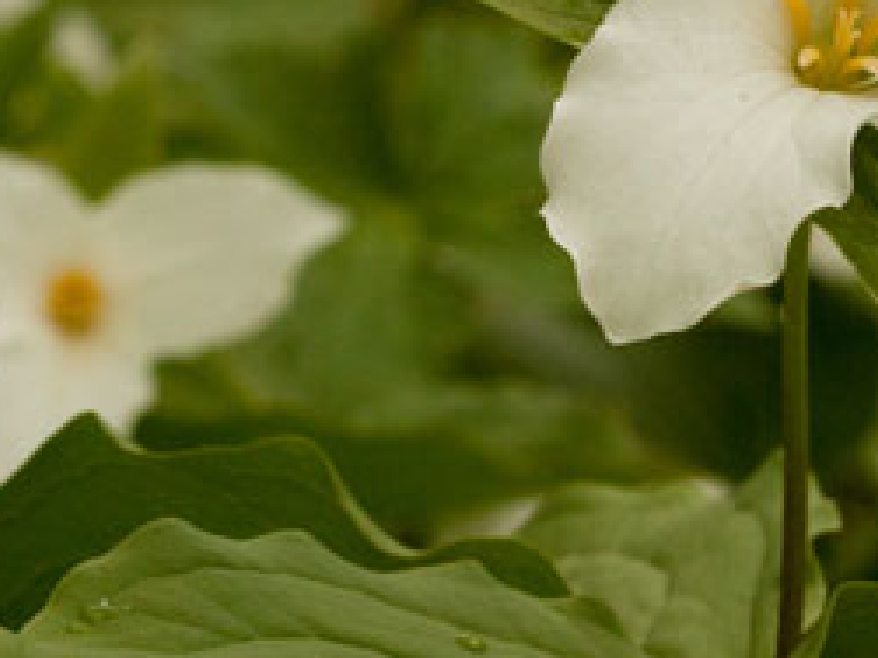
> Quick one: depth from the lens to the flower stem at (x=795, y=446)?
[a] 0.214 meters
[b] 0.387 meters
b
